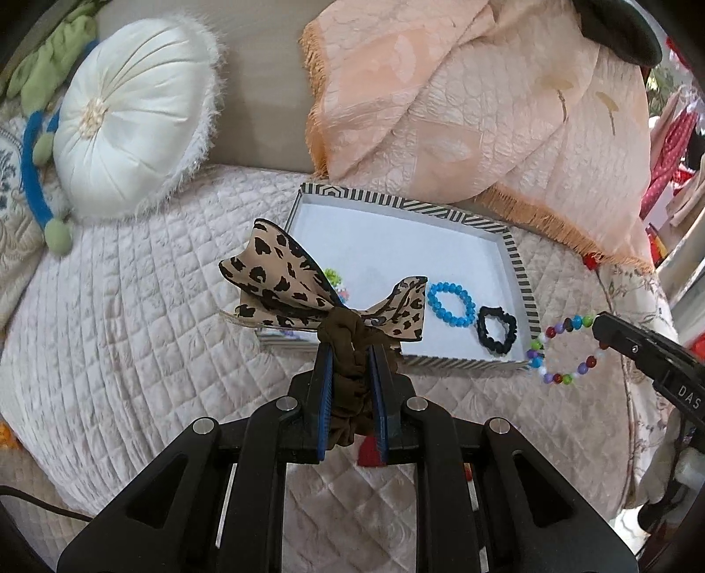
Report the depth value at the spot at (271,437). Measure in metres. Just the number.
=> 0.06
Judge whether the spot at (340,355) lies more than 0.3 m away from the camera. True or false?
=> False
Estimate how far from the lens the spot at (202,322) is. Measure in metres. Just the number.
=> 0.27
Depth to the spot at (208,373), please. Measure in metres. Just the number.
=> 0.24
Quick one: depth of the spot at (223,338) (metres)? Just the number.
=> 0.26
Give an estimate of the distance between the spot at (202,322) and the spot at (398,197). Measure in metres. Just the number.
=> 0.30
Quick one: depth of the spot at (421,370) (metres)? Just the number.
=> 0.27
